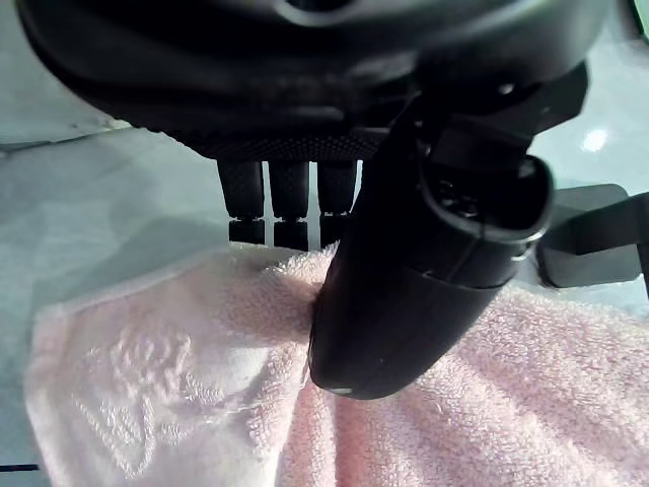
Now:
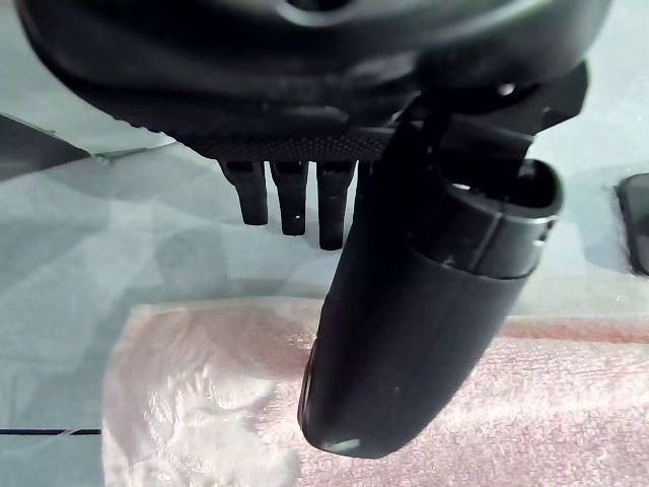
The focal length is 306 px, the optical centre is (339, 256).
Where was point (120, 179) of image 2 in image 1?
[14, 165]
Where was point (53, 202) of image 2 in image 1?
out of view
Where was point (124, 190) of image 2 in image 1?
[17, 178]
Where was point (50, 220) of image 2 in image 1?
out of view
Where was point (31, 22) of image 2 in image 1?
on the gripper
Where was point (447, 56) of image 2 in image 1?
on the gripper
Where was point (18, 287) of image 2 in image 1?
out of view
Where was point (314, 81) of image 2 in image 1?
on the gripper
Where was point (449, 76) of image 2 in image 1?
on the gripper
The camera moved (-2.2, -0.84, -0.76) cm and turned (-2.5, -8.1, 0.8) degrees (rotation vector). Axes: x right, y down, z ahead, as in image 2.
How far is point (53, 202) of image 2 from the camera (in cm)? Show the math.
Same point in image 1: out of view, so can't triangulate
Depth ~ 26.2 cm
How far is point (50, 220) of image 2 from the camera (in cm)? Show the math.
Same point in image 1: out of view, so can't triangulate
Depth ~ 26.2 cm
